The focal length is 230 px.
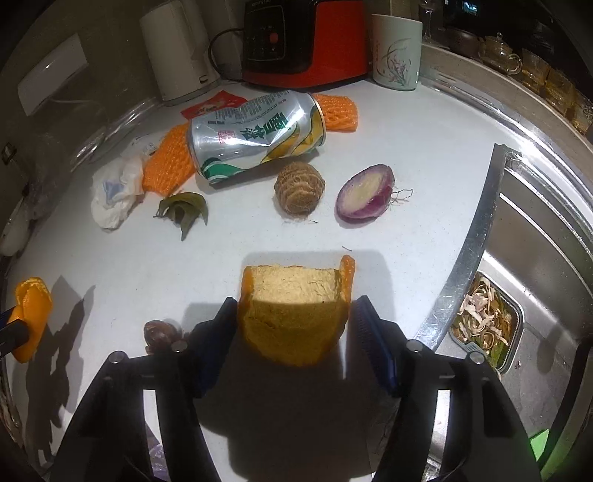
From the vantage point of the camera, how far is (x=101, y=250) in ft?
0.580

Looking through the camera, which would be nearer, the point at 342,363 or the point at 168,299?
the point at 342,363

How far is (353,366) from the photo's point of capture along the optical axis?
10.8 cm

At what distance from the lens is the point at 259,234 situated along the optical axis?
16.2 cm

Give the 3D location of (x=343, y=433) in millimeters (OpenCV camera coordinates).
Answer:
(25, 100, 87)

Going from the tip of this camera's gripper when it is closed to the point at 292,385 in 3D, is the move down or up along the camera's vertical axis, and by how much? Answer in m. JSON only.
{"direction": "down", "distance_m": 0.039}

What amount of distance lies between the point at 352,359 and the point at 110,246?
240mm

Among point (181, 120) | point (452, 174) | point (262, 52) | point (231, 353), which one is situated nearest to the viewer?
point (231, 353)

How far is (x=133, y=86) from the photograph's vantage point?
0.359 metres

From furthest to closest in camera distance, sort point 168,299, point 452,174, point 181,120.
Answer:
point 181,120 → point 452,174 → point 168,299

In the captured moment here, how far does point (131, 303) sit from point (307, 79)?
13.72 inches

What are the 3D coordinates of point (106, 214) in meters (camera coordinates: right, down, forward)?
(-0.194, -0.031, 0.173)

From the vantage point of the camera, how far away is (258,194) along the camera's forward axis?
18.4 cm

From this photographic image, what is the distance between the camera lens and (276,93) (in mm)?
167

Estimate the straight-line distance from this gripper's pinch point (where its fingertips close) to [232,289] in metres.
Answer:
0.044

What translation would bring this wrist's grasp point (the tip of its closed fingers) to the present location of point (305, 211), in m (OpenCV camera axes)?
(0.006, -0.061, 0.038)

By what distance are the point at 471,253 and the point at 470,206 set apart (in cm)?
5.0

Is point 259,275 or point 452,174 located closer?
point 259,275

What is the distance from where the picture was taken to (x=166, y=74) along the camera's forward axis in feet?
1.061

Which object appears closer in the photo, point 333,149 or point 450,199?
point 450,199

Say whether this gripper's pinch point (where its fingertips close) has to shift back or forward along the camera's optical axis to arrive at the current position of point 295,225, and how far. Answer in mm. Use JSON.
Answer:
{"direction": "forward", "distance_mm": 33}

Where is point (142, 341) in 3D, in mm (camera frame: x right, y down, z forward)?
(-109, 69, 124)

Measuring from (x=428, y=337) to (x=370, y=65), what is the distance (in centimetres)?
42.8

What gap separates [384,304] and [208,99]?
0.441 m

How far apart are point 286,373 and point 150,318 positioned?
10.3 centimetres

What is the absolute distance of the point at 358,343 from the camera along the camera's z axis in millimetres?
114

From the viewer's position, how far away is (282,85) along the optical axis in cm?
29.0
